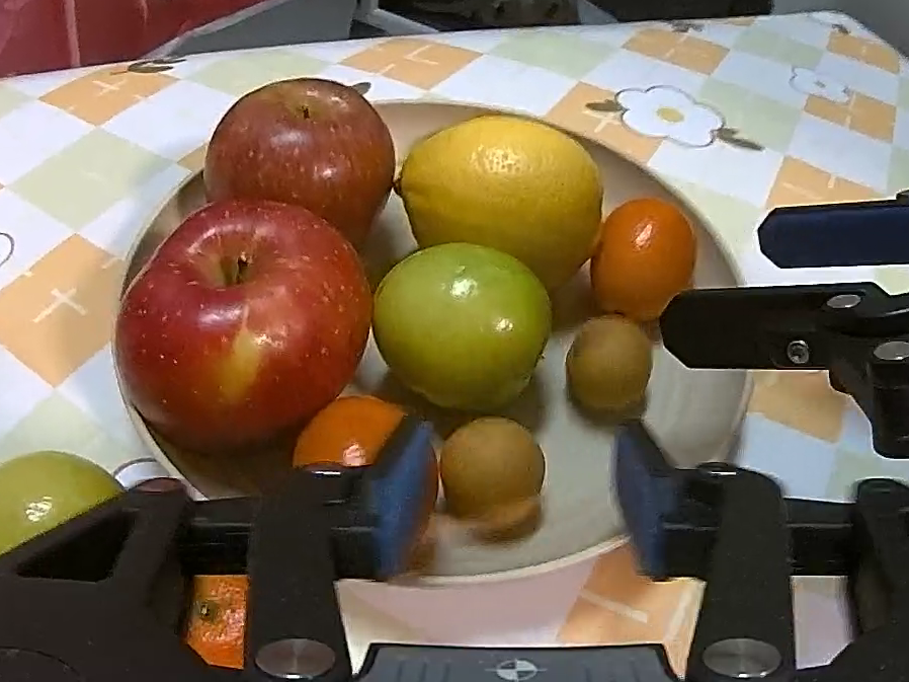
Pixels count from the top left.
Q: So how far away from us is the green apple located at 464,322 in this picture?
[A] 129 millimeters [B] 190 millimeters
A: [B]
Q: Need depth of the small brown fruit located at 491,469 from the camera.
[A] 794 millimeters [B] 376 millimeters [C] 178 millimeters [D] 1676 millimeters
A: [C]
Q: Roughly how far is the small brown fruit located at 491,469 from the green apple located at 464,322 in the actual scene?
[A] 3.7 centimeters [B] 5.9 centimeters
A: [A]
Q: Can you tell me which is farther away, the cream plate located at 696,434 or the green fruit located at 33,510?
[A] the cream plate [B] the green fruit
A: [A]
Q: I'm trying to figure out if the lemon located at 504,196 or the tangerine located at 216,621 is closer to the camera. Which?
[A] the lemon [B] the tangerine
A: [B]
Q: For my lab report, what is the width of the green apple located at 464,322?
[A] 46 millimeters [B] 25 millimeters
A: [A]
